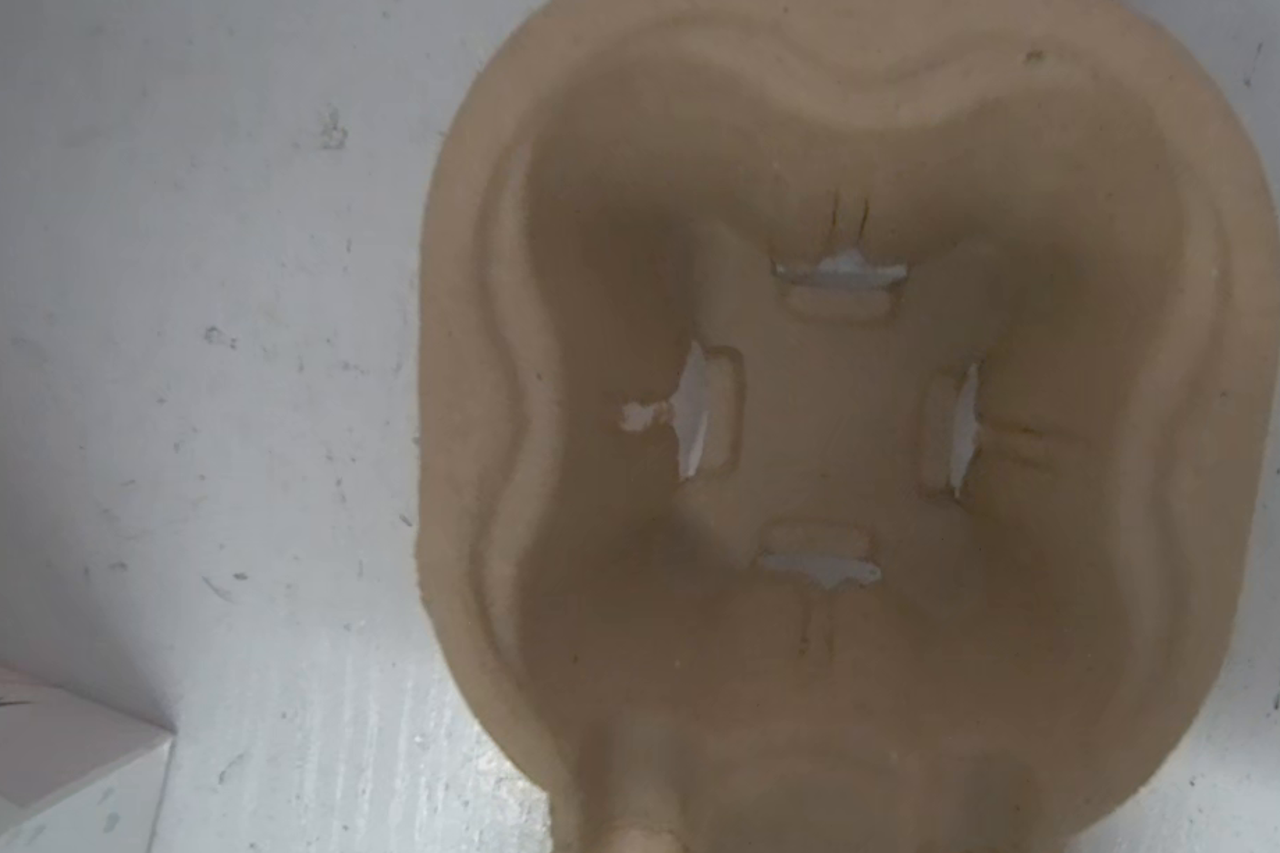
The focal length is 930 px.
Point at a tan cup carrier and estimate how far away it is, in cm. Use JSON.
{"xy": [845, 380], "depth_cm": 15.0}
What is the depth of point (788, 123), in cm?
10.8
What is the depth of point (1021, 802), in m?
0.116
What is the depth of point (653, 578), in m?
0.146
